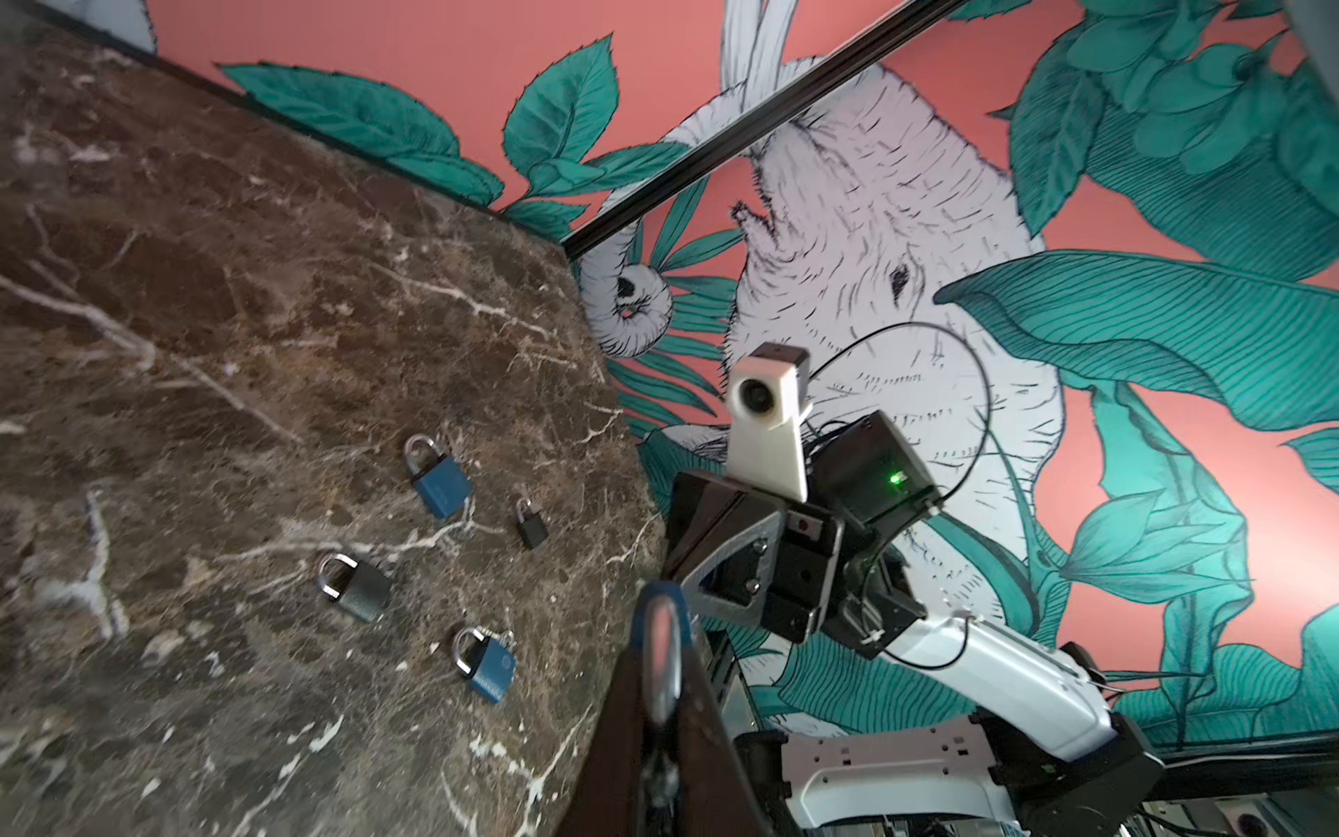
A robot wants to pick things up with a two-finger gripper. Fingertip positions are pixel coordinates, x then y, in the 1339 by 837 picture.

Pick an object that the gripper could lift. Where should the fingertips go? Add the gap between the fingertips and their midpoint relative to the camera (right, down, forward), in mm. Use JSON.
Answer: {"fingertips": [[339, 632], [358, 548]], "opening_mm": 54, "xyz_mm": [-216, 122, 331]}

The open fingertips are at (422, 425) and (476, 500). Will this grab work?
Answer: No

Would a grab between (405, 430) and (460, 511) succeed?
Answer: Yes

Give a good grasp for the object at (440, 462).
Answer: [[421, 529], [439, 434]]

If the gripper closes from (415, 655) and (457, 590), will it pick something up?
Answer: No

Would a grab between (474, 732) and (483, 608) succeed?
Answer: Yes

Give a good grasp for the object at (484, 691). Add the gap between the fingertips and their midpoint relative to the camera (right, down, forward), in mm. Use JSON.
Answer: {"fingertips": [[460, 698], [492, 628]], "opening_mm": 59, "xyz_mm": [-150, 203, 396]}

